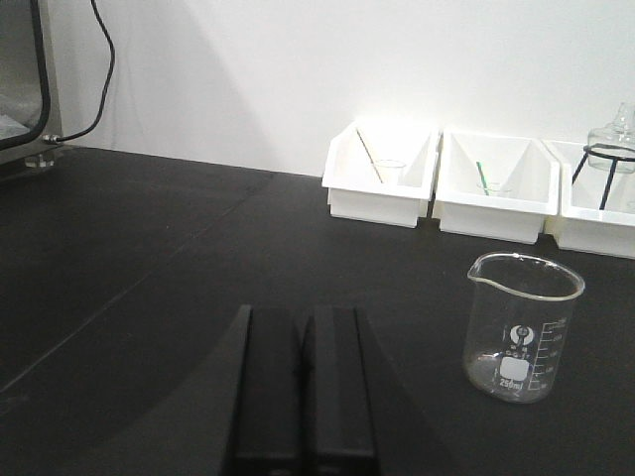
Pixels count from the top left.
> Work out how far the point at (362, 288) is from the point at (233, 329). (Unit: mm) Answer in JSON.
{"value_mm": 451}
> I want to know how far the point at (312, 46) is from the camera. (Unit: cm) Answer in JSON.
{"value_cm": 86.8}
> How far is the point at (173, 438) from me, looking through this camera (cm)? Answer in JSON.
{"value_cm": 6.9}
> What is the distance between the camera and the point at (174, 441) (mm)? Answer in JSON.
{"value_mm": 69}
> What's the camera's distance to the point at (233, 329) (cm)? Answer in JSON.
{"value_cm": 10.4}
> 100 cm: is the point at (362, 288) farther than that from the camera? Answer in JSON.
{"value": false}
